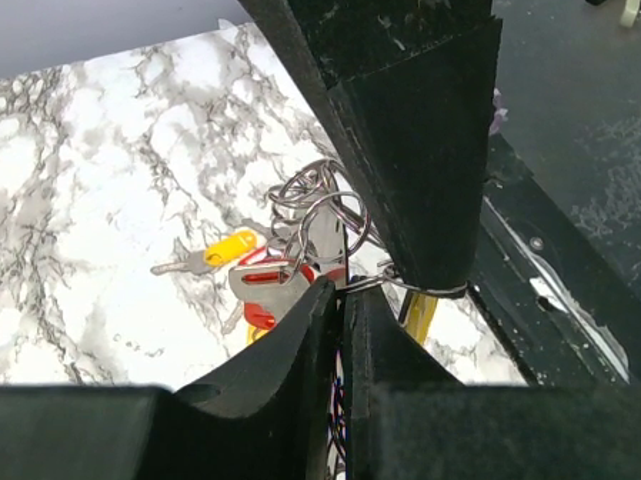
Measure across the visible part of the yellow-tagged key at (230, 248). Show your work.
Actual size ≈ 4.8 cm
Edges: (206, 260), (256, 236)
Size in the image = √((256 - 206)² + (260 - 236)²) = 55 px
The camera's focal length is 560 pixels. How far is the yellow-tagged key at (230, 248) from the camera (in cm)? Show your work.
Distance from the camera = focal length · actual size / size in the image = 560 · 4.8 / 55 = 48.9 cm
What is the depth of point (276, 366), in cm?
8.6
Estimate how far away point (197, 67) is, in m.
0.64
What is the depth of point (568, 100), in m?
0.63
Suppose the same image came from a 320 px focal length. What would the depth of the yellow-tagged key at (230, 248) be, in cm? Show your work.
Distance from the camera = focal length · actual size / size in the image = 320 · 4.8 / 55 = 27.9 cm
